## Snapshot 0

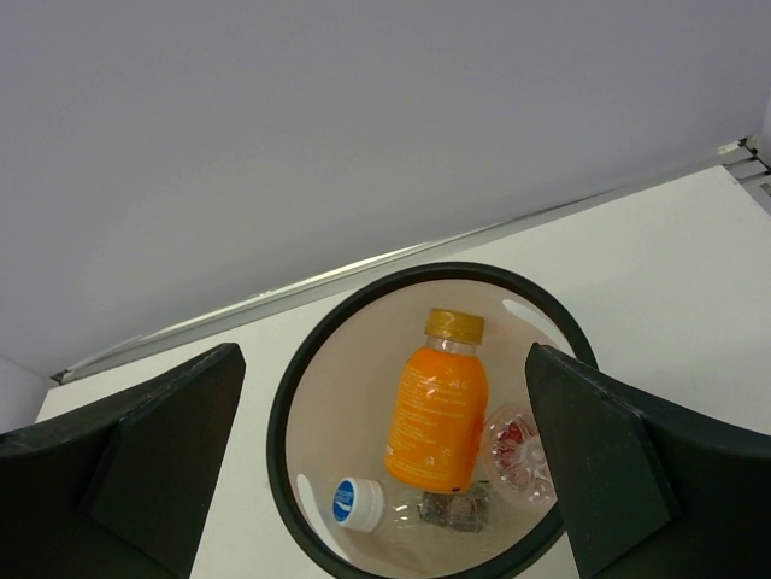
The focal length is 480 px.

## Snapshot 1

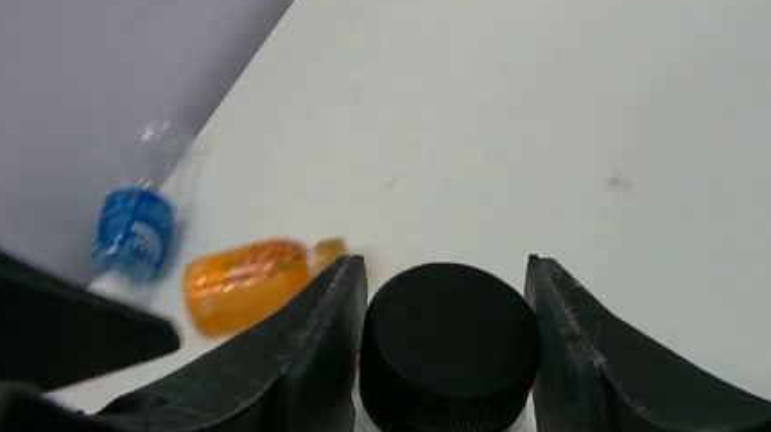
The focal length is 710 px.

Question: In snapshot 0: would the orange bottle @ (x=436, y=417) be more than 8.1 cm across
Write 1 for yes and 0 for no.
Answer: 0

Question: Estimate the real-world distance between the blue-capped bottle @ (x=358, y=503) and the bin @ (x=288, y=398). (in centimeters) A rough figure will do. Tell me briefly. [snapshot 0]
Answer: Roughly 8 cm in a straight line.

